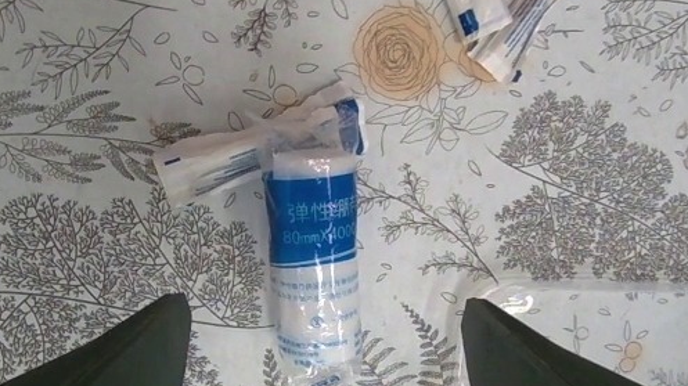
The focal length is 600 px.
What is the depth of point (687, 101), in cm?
28.0
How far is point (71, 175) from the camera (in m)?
0.231
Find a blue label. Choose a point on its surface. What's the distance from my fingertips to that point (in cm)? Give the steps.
Where the fingertips would meet: pixel (327, 309), depth ≈ 14.9 cm
Blue label: pixel (310, 204), depth ≈ 21.5 cm
Ahead = object depth − fingertip depth = 21.5 − 14.9 = 6.6 cm
Right of the fingertips ≈ -0.7 cm
Down from the fingertips ≈ -3.0 cm
Straight-line distance = √(ahead² + right² + down²) = √(6.6² + (-0.7)² + (-3.0)²) = 7.3 cm
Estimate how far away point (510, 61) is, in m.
0.255
